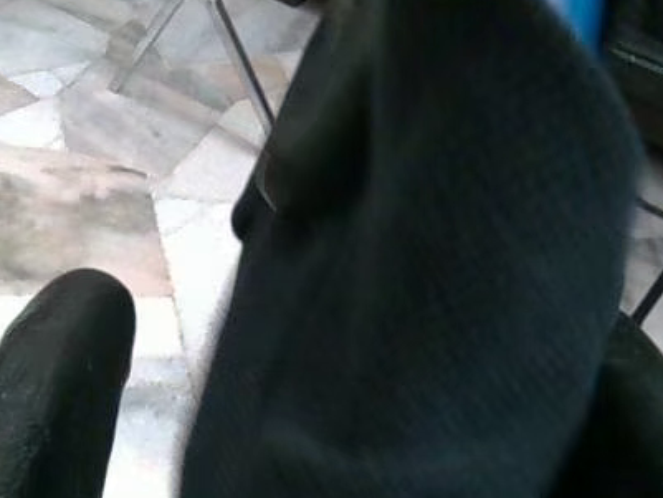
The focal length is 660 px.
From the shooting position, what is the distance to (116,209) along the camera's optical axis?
3.544 feet

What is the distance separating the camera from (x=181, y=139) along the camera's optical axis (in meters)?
1.228

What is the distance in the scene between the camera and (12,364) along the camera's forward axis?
0.228 feet

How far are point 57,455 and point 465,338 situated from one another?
0.134 feet

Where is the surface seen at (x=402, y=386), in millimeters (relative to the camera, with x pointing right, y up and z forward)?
(6, -12, 60)

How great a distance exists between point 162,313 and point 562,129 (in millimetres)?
945

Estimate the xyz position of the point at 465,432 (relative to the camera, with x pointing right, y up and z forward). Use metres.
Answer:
(0.012, -0.016, 0.059)

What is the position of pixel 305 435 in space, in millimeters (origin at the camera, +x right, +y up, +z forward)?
(-2, -18, 63)

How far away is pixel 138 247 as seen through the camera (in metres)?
1.034

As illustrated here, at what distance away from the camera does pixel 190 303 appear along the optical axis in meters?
0.981

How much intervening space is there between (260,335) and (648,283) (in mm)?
1290

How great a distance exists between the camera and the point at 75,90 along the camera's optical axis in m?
1.272

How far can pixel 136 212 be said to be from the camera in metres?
1.083

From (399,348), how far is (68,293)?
0.178ft

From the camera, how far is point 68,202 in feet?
3.503

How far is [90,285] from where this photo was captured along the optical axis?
9.8cm
